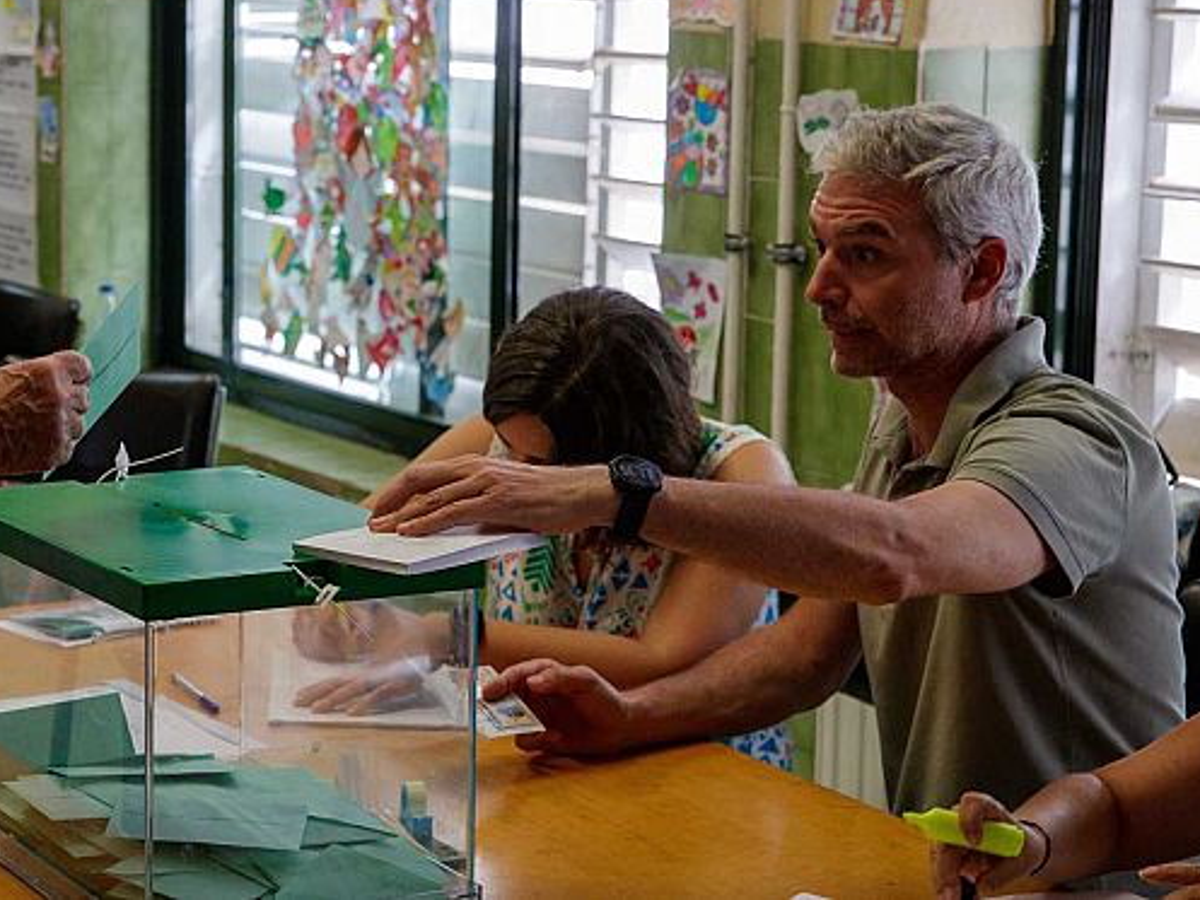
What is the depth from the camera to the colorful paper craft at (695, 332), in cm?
389.4
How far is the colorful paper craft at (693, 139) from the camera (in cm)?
386.3
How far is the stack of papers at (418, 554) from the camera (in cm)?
206.8
